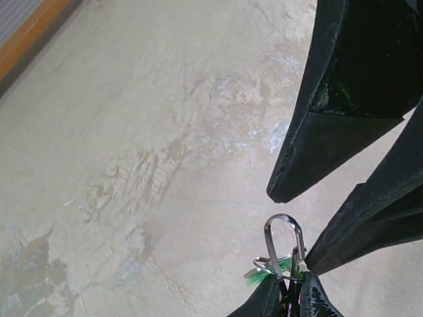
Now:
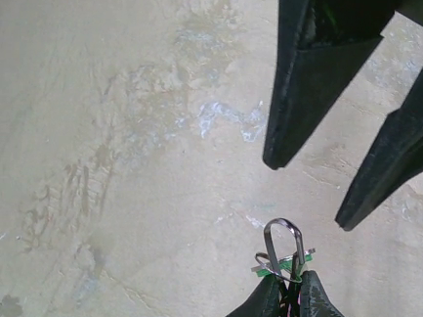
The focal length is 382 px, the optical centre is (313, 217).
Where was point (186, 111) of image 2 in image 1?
[260, 125]
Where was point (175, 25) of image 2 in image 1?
[267, 46]
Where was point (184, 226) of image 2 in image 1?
[235, 232]
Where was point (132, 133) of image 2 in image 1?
[206, 135]
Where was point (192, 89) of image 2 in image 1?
[271, 106]
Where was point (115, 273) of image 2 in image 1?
[160, 262]
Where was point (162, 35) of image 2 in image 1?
[254, 52]
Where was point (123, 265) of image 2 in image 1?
[170, 256]
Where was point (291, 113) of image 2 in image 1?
moved
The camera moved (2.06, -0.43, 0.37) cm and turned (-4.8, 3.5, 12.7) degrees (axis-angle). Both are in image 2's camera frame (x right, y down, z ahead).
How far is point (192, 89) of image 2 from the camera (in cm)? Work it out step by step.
Match in image 1: (271, 106)
Lens distortion: small
Corrected for the turn = (271, 106) rotated by (4.8, -3.5, -12.7) degrees = (218, 84)
Parallax in x = 218 - 192 = 26 px
Pixels from centre = 218 - 313 = -95 px
Depth = (focal length * move right - pixels from centre * move ahead) / parallax = (382 * 2.06 - (-95) * 0.37) / 26 = (786.92 - (-35.15)) / 26 = 822.07 / 26 = 31.6 cm
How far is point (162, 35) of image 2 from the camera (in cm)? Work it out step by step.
Match in image 1: (254, 52)
Lens distortion: small
Corrected for the turn = (254, 52) rotated by (4.8, -3.5, -12.7) degrees = (187, 31)
Parallax in x = 187 - 162 = 25 px
Pixels from centre = 187 - 313 = -126 px
Depth = (focal length * move right - pixels from centre * move ahead) / parallax = (382 * 2.06 - (-126) * 0.37) / 25 = (786.92 - (-46.62)) / 25 = 833.54 / 25 = 33.3 cm
